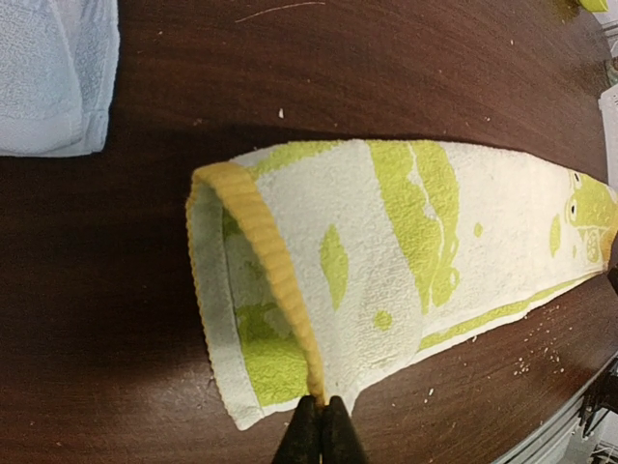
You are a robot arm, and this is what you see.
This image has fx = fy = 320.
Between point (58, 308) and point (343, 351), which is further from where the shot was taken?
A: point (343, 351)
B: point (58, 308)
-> A
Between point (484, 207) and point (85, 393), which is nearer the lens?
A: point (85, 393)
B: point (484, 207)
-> A
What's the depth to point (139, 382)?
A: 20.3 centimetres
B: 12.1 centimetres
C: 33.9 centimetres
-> B
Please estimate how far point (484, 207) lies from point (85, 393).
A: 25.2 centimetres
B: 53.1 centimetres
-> A
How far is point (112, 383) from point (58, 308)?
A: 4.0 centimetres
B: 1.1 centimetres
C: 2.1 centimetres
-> A
